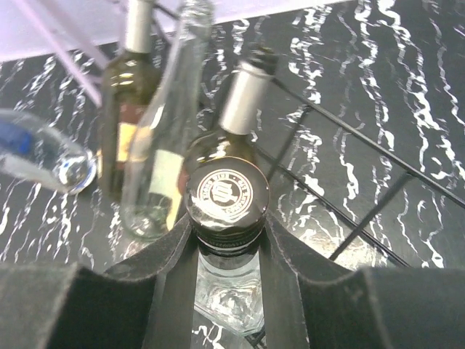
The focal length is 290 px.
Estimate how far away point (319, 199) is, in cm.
39.5
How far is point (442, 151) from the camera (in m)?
0.38
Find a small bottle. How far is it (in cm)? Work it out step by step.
Location: (38, 154)
Endpoints: (34, 181), (52, 127)
Apparent size = √((52 - 34)² + (181 - 127)²) = 57 px
Actual size ≈ 8.6 cm
Depth = focal length · actual size / apparent size = 290 · 8.6 / 57 = 43.8 cm
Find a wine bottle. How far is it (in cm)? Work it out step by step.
Location: (167, 127)
Endpoints: (146, 111), (197, 124)
Apparent size = √((197 - 146)² + (124 - 111)²) = 53 px
Actual size ≈ 5.7 cm
Depth = focal length · actual size / apparent size = 290 · 5.7 / 53 = 31.2 cm
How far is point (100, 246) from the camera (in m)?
0.45
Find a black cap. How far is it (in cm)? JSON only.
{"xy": [227, 196], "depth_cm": 10.1}
